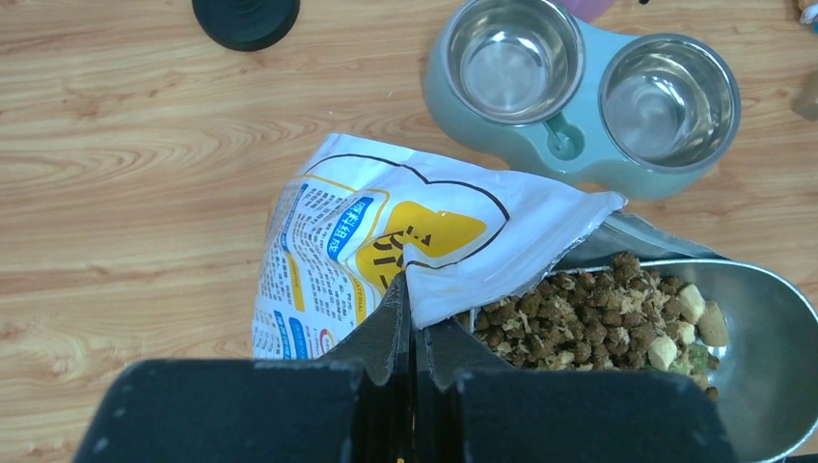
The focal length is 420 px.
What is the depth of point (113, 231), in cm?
42.0
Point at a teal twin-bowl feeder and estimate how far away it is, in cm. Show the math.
Location: (600, 106)
Edge pixels: (429, 59), (733, 136)
Size in pixels = sqrt((733 - 429)^2 + (136 - 59)^2) = 314 px
Actual size ≈ 29.1 cm
Depth = focal length * actual size / size in pixels = 420 * 29.1 / 314 = 38.9 cm
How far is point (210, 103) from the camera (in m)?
0.431
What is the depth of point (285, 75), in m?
0.433
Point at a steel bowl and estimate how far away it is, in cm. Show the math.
Location: (512, 39)
Edge pixels: (444, 62), (584, 62)
Size in pixels = 584 - 444 = 140 px
Actual size ≈ 12.9 cm
Depth = focal length * actual size / size in pixels = 420 * 12.9 / 140 = 38.7 cm
